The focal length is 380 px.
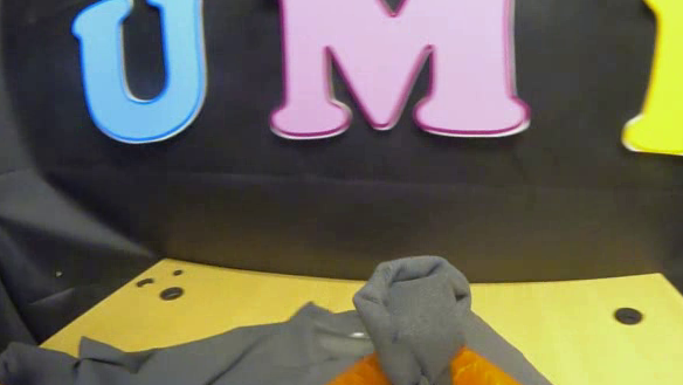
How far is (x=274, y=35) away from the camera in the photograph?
1.598 ft

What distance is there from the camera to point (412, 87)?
47.7cm

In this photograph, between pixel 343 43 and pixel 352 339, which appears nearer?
pixel 343 43

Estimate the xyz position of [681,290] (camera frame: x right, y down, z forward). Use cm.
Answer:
(68.4, 24.4, 51.1)

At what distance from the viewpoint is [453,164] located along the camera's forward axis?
520mm

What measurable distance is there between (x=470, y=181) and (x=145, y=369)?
0.609 meters

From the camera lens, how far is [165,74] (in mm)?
542

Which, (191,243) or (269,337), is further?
(191,243)

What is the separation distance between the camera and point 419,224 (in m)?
0.589

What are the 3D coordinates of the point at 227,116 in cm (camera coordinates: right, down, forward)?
(-18.1, -13.1, 55.8)

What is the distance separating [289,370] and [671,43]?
2.551 feet

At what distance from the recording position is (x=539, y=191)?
0.510m

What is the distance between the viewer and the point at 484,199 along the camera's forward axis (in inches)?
21.22

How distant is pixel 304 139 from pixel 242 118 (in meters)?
0.106

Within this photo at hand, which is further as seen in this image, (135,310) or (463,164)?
(135,310)

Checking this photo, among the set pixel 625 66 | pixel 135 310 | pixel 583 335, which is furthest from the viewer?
pixel 135 310

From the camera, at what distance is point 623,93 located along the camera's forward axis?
1.320ft

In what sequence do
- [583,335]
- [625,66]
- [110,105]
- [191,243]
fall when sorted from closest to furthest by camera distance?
[625,66] < [583,335] < [110,105] < [191,243]

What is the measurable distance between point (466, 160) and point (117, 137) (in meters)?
0.598

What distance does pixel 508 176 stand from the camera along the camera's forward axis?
0.509 meters

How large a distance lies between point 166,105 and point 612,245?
814 millimetres

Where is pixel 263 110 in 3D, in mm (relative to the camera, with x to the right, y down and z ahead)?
(-119, -136, 541)

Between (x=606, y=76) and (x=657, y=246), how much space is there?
1.280ft
